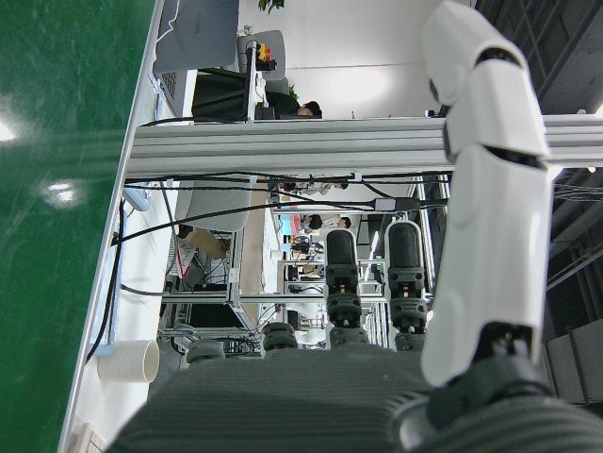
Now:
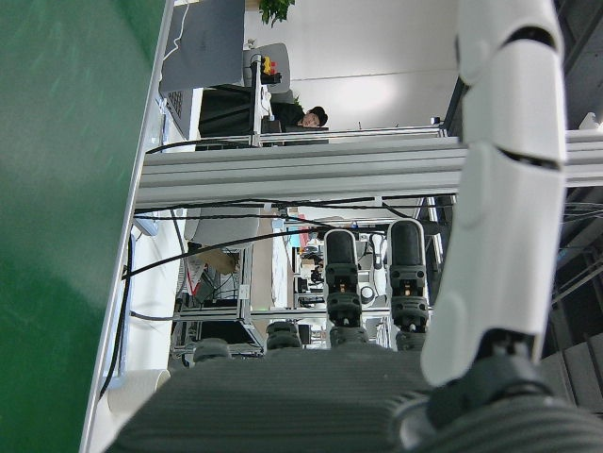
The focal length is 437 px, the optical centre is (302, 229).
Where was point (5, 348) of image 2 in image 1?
[10, 273]
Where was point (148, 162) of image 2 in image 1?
[140, 135]
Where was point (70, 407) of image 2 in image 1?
[65, 337]
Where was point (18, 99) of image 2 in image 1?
[24, 57]
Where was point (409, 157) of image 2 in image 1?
[387, 135]
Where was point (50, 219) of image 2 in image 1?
[50, 168]
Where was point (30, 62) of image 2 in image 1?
[35, 25]
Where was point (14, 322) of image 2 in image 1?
[18, 252]
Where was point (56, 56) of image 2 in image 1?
[57, 21]
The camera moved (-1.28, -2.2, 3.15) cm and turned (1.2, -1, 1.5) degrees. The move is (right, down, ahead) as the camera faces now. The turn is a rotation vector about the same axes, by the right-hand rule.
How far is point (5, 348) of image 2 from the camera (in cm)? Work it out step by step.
Match in image 1: (10, 273)
Lens distortion: small
With the camera's turn undone = (10, 273) rotated by (-1.2, 1, -1.5) degrees = (22, 289)
Parallax in y = 289 - 348 = -59 px
Pixels from centre = 289 - 229 = 60 px
Depth = (focal length * move down - pixels from centre * move ahead) / parallax = (437 * (-2.2) - 60 * 3.15) / (-59) = (-961.4 - 189) / (-59) = -1150.4 / (-59) = 19.5 cm
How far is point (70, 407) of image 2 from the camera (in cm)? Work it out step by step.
Match in image 1: (65, 337)
Lens distortion: small
With the camera's turn undone = (65, 337) rotated by (-1.2, 1, -1.5) degrees = (77, 352)
Parallax in y = 352 - 407 = -55 px
Pixels from centre = 352 - 229 = 123 px
Depth = (focal length * move down - pixels from centre * move ahead) / parallax = (437 * (-2.2) - 123 * 3.15) / (-55) = (-961.4 - 387.45) / (-55) = -1348.85 / (-55) = 24.5 cm
